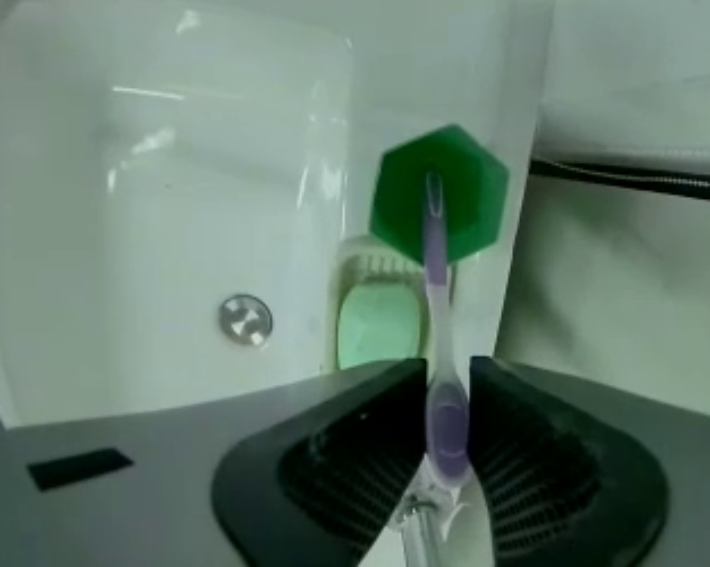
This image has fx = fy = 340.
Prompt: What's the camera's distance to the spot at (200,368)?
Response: roughly 43.0 centimeters

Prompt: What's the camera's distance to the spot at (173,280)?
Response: roughly 39.3 centimeters

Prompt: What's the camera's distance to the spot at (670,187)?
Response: roughly 19.9 centimeters

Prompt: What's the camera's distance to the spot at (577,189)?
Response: roughly 30.4 centimeters

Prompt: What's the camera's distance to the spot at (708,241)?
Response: roughly 16.4 centimeters

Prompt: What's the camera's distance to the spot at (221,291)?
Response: roughly 39.4 centimeters

